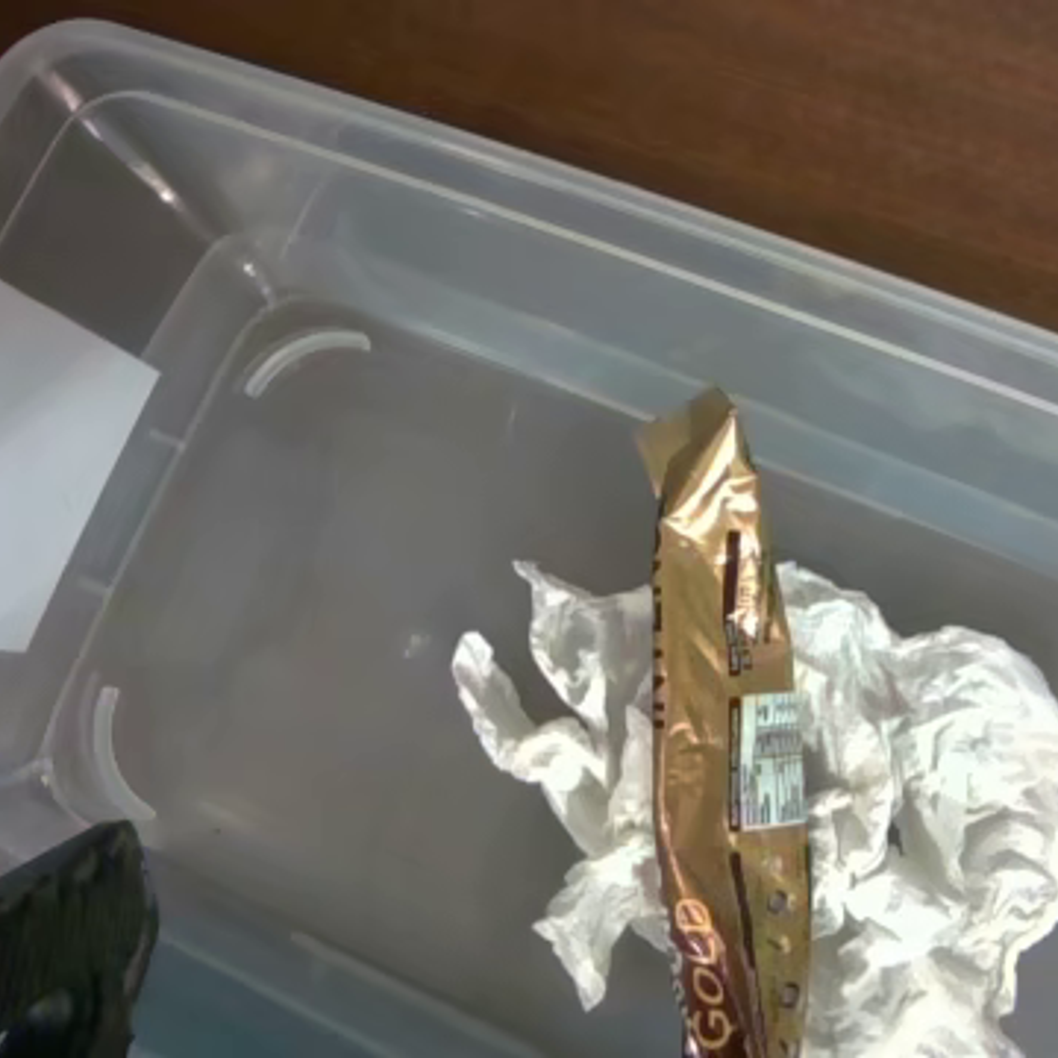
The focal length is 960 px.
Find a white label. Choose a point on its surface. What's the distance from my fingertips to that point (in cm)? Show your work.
Where the fingertips would meet: pixel (612, 869), depth ≈ 9.5 cm
White label: pixel (774, 806), depth ≈ 21.3 cm
Ahead = object depth - fingertip depth = 21.3 - 9.5 = 11.8 cm
Right of the fingertips ≈ 3.5 cm
Down from the fingertips ≈ 2.8 cm
Total distance = √(ahead² + right² + down²) = √(11.8² + 3.5² + 2.8²) = 12.6 cm
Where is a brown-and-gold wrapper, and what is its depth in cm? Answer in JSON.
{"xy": [727, 739], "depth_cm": 21.0}
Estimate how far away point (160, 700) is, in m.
0.266
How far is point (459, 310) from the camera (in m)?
0.270
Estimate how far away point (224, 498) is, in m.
0.275
